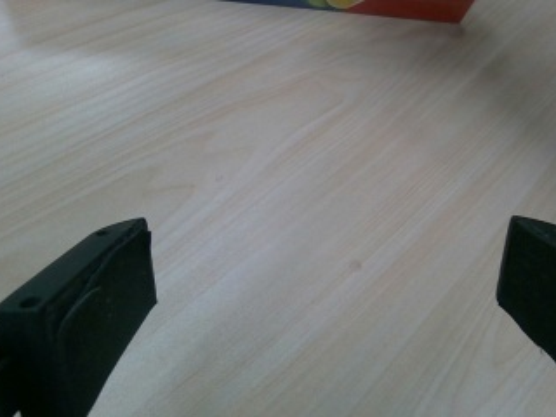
> Camera-wise, the surface at (358, 249) or the surface at (428, 129), which is closer?
surface at (358, 249)
> Give me the depth of the surface at (494, 129). Measure in cm. Roughly is fine. Digits only.
25
> The surface at (469, 259) — depth? Measure in cm. Roughly is fine. Digits only.
20
> Which is the more distant of the surface at (452, 92) and the surface at (301, 322)?
surface at (452, 92)
> So how far is the surface at (146, 395) from the surface at (452, 92)? Measure in cm. Roughly is fine. Digits only.
26
